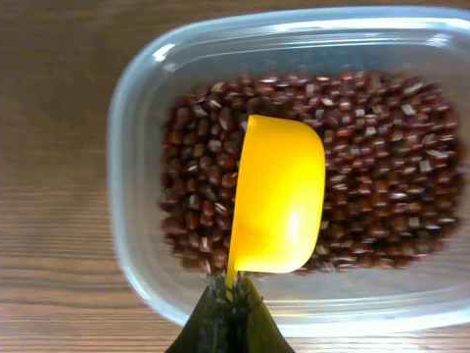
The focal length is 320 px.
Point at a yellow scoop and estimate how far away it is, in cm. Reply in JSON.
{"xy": [280, 190], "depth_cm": 10.4}
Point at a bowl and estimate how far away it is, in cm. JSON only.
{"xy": [446, 44], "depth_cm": 12.8}
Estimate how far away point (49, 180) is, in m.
0.192
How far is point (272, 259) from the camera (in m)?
0.109
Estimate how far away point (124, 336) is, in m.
0.187
